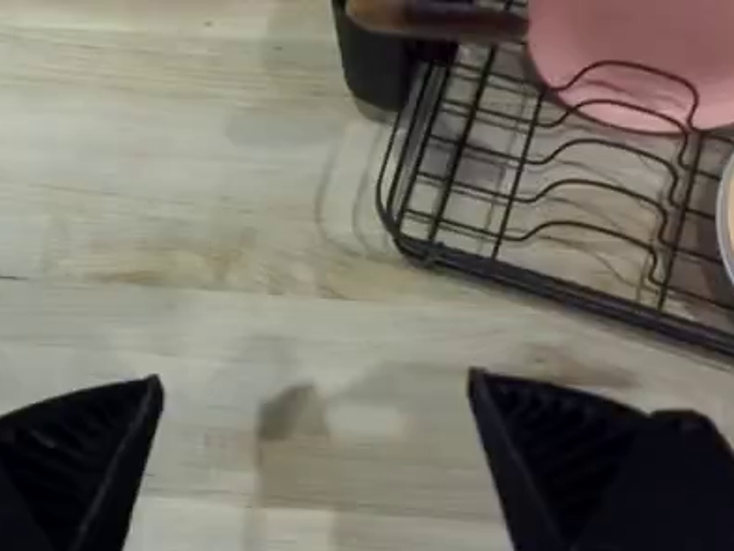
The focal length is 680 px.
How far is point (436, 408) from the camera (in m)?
0.445
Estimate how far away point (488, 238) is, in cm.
46.0
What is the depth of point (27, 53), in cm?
48.9
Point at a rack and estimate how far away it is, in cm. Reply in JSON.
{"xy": [540, 202], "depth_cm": 46.2}
